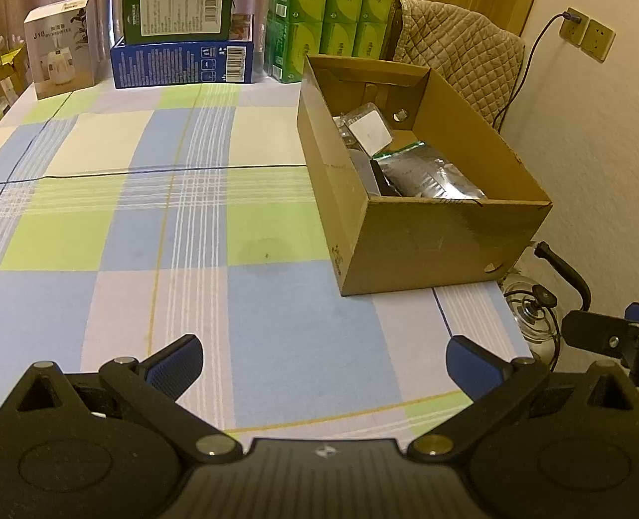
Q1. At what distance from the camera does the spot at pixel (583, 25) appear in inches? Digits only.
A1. 23.8

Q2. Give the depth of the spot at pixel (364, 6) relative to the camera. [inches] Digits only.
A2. 24.7

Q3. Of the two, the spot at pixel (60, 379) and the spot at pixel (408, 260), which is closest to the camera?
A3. spot at pixel (60, 379)

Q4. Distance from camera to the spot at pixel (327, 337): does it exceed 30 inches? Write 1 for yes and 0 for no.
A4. 0

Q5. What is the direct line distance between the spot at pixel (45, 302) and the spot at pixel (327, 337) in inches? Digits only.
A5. 12.0

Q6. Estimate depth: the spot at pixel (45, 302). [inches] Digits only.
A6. 12.6

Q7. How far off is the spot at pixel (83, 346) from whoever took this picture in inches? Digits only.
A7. 11.8

